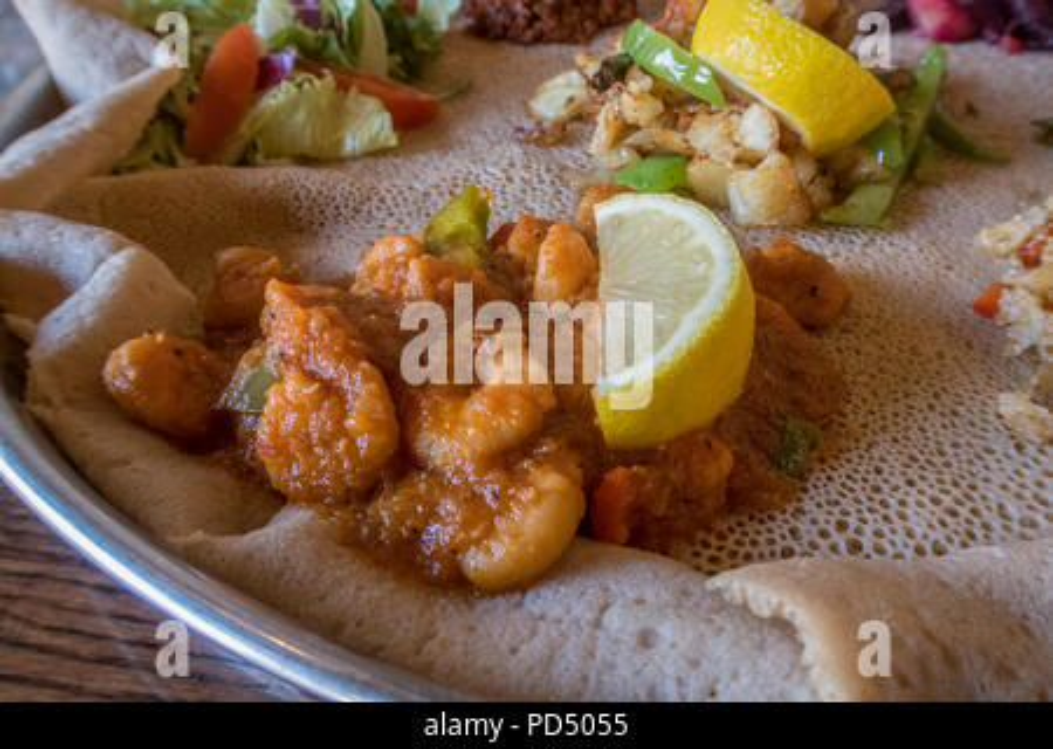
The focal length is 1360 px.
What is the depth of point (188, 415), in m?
0.294
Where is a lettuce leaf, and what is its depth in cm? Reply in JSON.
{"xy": [312, 125], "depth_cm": 40.9}
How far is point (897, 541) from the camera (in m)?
0.288
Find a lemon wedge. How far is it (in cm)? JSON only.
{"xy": [677, 312], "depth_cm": 27.8}
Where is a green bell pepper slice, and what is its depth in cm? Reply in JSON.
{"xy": [672, 62], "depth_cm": 38.8}
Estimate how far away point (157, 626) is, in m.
0.256
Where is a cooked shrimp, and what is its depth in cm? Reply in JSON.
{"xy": [483, 520], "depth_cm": 26.8}
